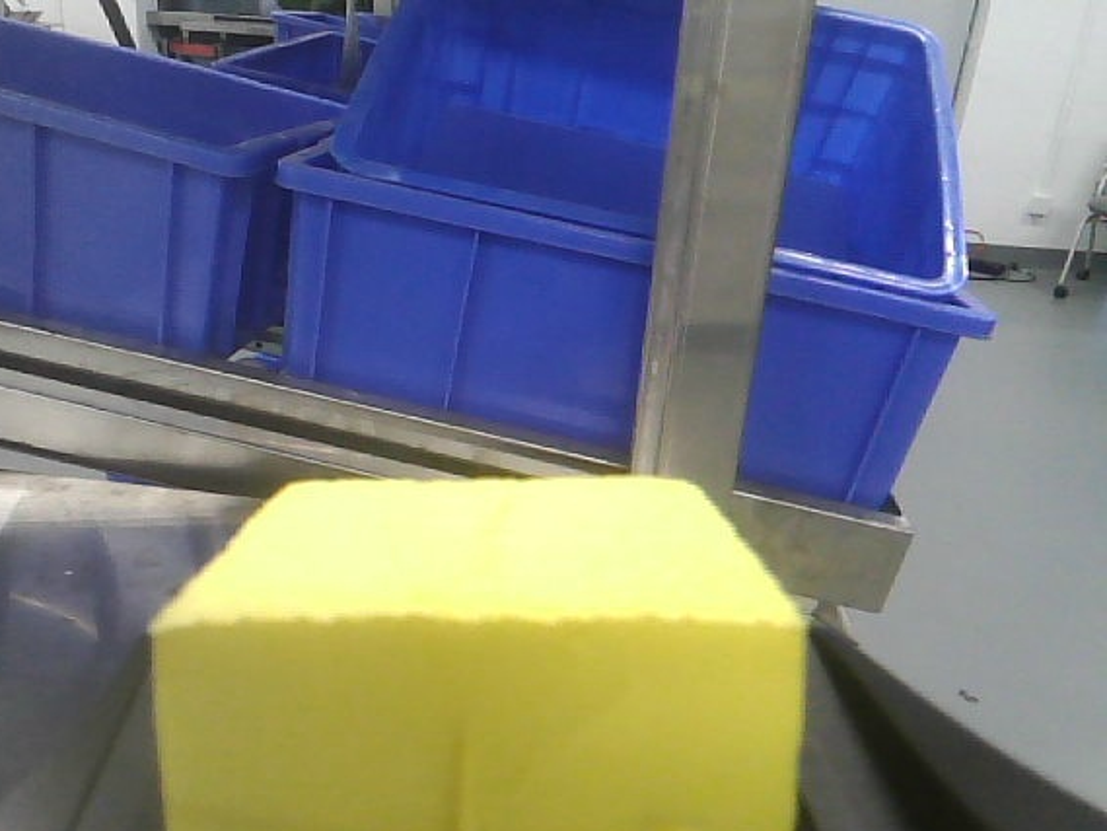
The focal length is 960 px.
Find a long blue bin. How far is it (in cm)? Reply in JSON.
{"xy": [59, 180], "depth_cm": 67.6}
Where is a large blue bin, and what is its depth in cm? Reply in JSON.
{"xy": [526, 106], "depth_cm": 90.7}
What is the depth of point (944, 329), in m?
0.597
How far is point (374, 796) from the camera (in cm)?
8.1
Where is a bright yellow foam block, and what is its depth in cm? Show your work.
Position in the image: (481, 705)
Endpoints: (158, 706), (802, 706)
Size in pixels = 802 - 158 = 644 px
Actual size ≈ 5.2 cm
Depth = focal length * actual size / size in pixels = 960 * 5.2 / 644 = 7.8 cm
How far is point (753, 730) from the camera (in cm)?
7.8
